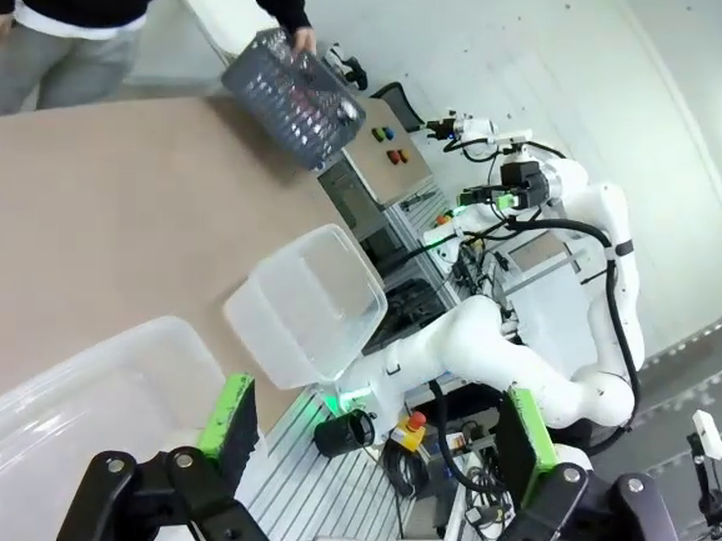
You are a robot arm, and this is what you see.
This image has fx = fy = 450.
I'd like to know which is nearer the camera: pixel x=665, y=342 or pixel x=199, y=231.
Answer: pixel x=199, y=231
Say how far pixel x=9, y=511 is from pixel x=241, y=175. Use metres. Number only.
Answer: 0.74
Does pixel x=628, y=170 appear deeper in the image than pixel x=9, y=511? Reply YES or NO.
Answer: YES
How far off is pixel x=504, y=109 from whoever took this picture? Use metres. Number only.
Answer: 3.11
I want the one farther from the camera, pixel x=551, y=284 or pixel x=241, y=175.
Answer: pixel x=551, y=284
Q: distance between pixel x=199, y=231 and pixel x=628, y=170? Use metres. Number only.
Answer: 3.25
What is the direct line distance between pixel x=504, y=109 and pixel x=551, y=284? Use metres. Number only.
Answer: 1.67
